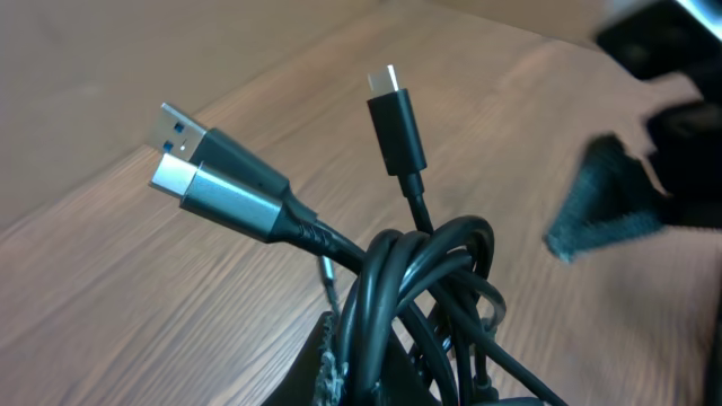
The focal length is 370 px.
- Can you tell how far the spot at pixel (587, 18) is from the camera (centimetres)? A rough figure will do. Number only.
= 72
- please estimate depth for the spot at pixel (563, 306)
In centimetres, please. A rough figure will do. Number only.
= 40
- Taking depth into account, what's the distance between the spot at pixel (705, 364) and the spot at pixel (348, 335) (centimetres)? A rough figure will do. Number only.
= 47
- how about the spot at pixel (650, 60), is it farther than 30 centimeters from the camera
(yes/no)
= No
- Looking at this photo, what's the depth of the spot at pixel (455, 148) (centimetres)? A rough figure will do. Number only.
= 56
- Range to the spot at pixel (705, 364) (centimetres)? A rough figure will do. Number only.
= 36
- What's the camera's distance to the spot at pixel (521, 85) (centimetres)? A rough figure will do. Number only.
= 66
